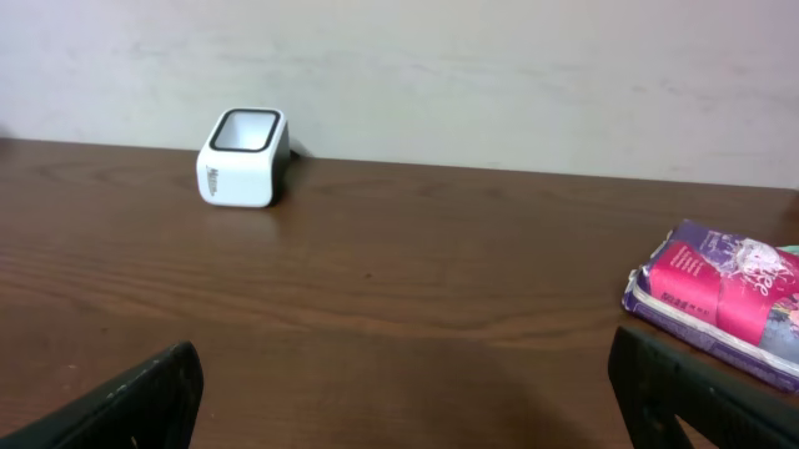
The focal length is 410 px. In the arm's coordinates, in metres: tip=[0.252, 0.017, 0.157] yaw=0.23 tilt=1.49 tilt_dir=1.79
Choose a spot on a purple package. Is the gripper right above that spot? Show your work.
Purple package: at (714, 287)
Spot straight below the gripper: below the picture
Error right in the picture ≈ 0.249 m
Error up in the picture ≈ 0.180 m
Picture right, in the arm's axes = (cos(yaw), sin(yaw)) = (cos(0.23), sin(0.23)) = (0.974, 0.228)
Picture up, in the arm's axes = (-sin(yaw), cos(yaw)) = (-0.228, 0.974)
Move = error right · picture right + error up · picture up = 0.249 · (0.974, 0.228) + 0.180 · (-0.228, 0.974) = (0.201, 0.232) m
Target = tip + move = (0.252, 0.017) + (0.201, 0.232) = (0.453, 0.249) m
Distance to move = √(0.201² + 0.232²) = 0.307 m
Lined up (within 0.02 m)? 0.307 ≥ 0.02, so no
